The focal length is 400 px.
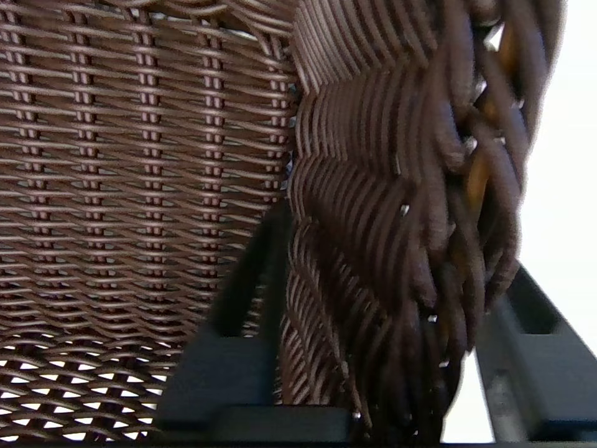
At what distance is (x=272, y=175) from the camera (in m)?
0.162

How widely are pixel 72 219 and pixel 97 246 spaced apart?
0.013 meters

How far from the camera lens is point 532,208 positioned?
0.167 metres

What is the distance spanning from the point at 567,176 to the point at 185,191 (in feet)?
0.518

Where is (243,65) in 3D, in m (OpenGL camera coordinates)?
(-0.020, 0.058, -0.150)

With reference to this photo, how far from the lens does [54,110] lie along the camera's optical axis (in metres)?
0.151

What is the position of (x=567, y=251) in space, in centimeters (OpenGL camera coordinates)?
(12.3, -1.2, -17.3)

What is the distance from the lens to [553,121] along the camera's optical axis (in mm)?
155

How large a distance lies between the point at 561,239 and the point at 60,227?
0.684ft

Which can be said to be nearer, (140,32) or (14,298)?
(140,32)

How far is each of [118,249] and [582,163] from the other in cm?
19.2

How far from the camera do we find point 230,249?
0.162 metres

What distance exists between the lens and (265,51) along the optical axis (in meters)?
0.147

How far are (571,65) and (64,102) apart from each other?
0.630 feet

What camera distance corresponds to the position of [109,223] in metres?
0.156

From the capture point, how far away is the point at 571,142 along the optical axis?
6.20 inches

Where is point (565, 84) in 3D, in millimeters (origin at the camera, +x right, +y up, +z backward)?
(106, 55, -150)

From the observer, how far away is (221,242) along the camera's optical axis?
16.2 cm

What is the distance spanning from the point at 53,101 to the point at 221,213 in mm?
71
